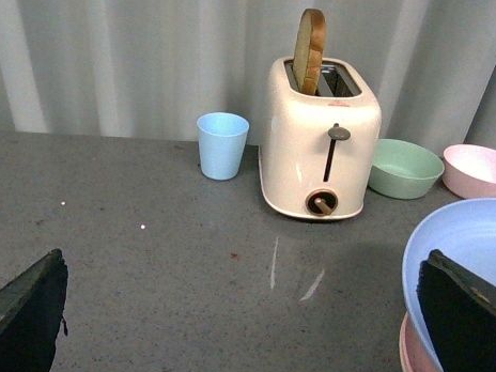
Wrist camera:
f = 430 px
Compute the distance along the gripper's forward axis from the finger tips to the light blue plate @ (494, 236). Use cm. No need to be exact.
22
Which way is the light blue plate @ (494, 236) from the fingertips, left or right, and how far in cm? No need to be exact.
right by 25
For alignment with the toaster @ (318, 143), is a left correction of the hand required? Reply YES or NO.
NO
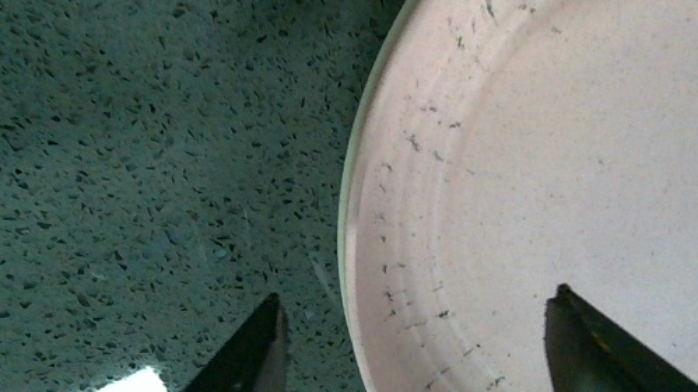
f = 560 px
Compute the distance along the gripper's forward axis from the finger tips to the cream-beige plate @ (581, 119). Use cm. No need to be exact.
8
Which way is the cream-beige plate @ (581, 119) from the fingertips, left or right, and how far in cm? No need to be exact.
right by 6
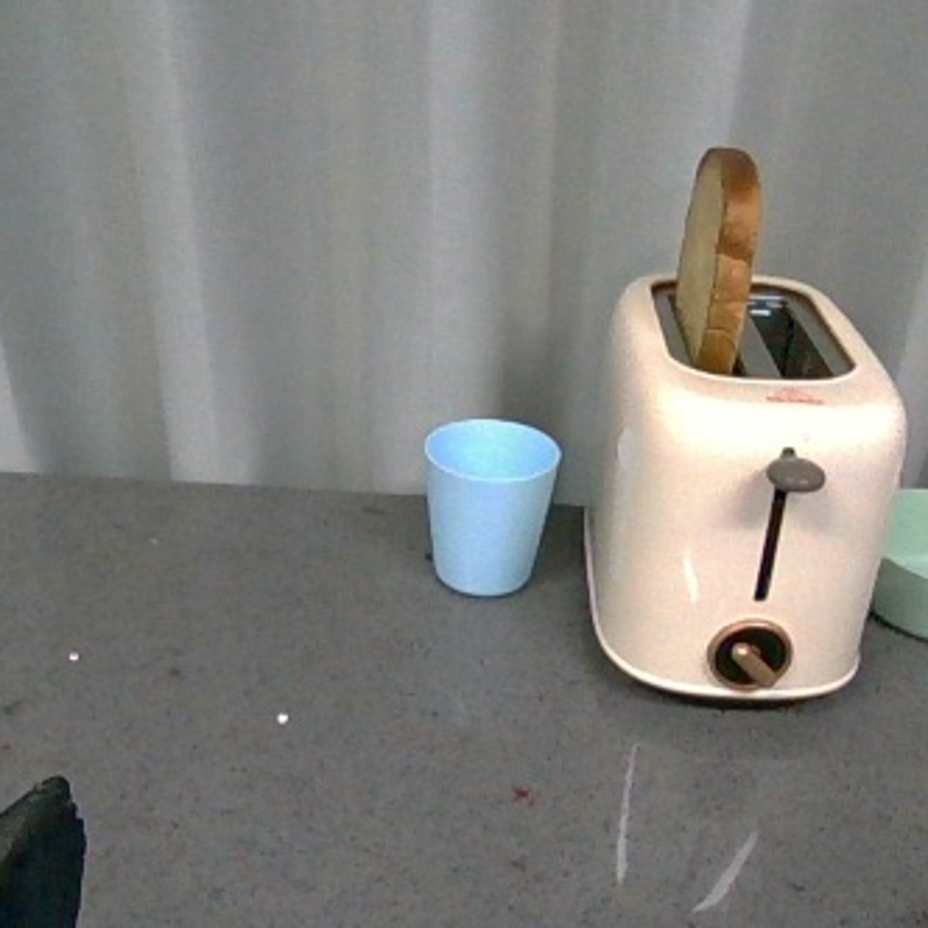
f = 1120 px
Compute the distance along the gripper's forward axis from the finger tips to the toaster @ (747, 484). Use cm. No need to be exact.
38
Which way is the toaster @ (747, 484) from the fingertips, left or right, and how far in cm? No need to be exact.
right by 13
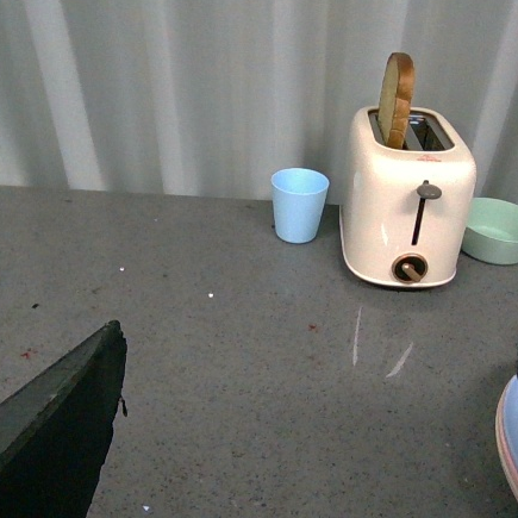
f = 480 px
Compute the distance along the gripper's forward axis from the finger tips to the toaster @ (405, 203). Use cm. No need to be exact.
38
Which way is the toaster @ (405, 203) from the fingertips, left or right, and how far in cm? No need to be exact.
right by 13
